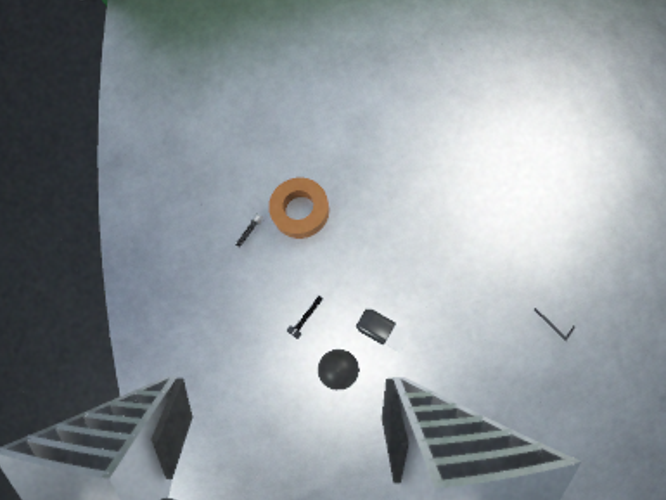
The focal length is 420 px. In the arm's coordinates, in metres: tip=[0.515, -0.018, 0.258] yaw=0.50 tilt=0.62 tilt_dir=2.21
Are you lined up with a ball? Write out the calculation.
Ball: at (338, 369)
Going straight down, the gripper lands at: (333, 370)
Offset right in the picture ≈ 0.004 m
Offset up in the picture ≈ 0.001 m
Picture right, in the arm's axes = (cos(yaw), sin(yaw)) = (cos(0.50), sin(0.50)) = (0.878, 0.479)
Picture up, in the arm's axes = (-sin(yaw), cos(yaw)) = (-0.479, 0.878)
Move = offset right × picture right + offset up × picture up = 0.004 × (0.878, 0.479) + 0.001 × (-0.479, 0.878) = (0.003, 0.003) m
Goal = tip + move = (0.515, -0.018) + (0.003, 0.003) = (0.518, -0.015) m
Distance to move = √(0.003² + 0.003²) = 0.004 m
Lined up (within 0.02 m)? 0.004 < 0.02, so yes
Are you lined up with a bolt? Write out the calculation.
Bolt: at (305, 317)
Going straight down, the gripper lands at: (333, 370)
Offset right in the picture ≈ -0.029 m
Offset up in the picture ≈ 0.051 m
Picture right, in the arm's axes = (cos(yaw), sin(yaw)) = (cos(0.50), sin(0.50)) = (0.878, 0.479)
Picture up, in the arm's axes = (-sin(yaw), cos(yaw)) = (-0.479, 0.878)
Move = offset right × picture right + offset up × picture up = -0.029 × (0.878, 0.479) + 0.051 × (-0.479, 0.878) = (-0.050, 0.031) m
Goal = tip + move = (0.515, -0.018) + (-0.050, 0.031) = (0.465, 0.013) m
Distance to move = √((-0.050)² + 0.031²) = 0.059 m
Lined up (within 0.02 m)? 0.059 ≥ 0.02, so no
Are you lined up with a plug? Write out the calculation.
Plug: at (383, 329)
Going straight down, the gripper lands at: (333, 370)
Offset right in the picture ≈ 0.047 m
Offset up in the picture ≈ 0.037 m
Picture right, in the arm's axes = (cos(yaw), sin(yaw)) = (cos(0.50), sin(0.50)) = (0.878, 0.479)
Picture up, in the arm's axes = (-sin(yaw), cos(yaw)) = (-0.479, 0.878)
Move = offset right × picture right + offset up × picture up = 0.047 × (0.878, 0.479) + 0.037 × (-0.479, 0.878) = (0.024, 0.055) m
Goal = tip + move = (0.515, -0.018) + (0.024, 0.055) = (0.539, 0.037) m
Distance to move = √(0.024² + 0.055²) = 0.060 m
Lined up (within 0.02 m)? 0.060 ≥ 0.02, so no
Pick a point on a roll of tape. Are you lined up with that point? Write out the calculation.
Roll of tape: at (288, 196)
Going straight down, the gripper lands at: (333, 370)
Offset right in the picture ≈ -0.046 m
Offset up in the picture ≈ 0.177 m
Picture right, in the arm's axes = (cos(yaw), sin(yaw)) = (cos(0.50), sin(0.50)) = (0.878, 0.479)
Picture up, in the arm's axes = (-sin(yaw), cos(yaw)) = (-0.479, 0.878)
Move = offset right × picture right + offset up × picture up = -0.046 × (0.878, 0.479) + 0.177 × (-0.479, 0.878) = (-0.125, 0.133) m
Goal = tip + move = (0.515, -0.018) + (-0.125, 0.133) = (0.390, 0.115) m
Distance to move = √((-0.125)² + 0.133²) = 0.183 m
Lined up (within 0.02 m)? 0.183 ≥ 0.02, so no
